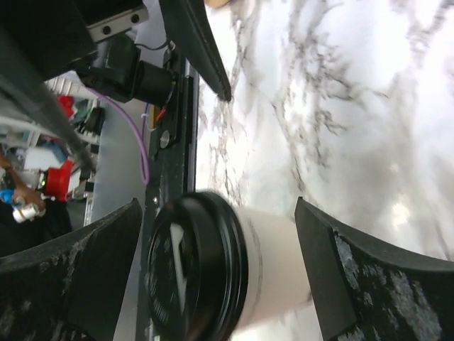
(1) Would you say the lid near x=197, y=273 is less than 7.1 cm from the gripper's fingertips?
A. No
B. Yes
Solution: B.
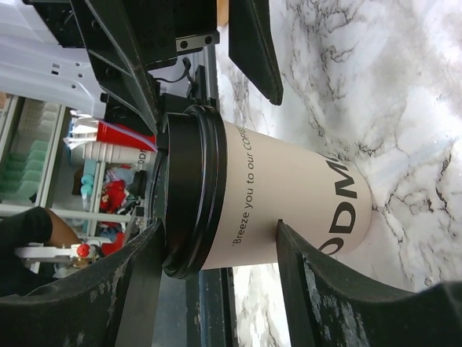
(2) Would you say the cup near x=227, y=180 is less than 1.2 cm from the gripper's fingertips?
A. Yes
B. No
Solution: B.
